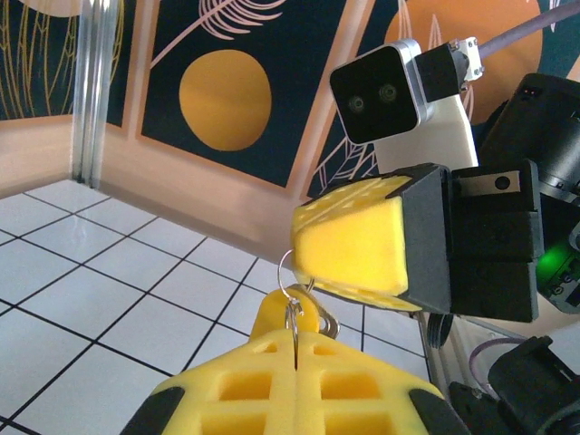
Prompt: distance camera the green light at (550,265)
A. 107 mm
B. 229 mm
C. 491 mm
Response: B

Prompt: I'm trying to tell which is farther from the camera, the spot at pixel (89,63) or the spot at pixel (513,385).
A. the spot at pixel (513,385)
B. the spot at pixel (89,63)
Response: B

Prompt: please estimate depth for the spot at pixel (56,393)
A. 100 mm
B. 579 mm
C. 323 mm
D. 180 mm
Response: C

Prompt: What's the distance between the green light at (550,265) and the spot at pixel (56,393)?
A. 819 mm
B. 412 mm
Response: B

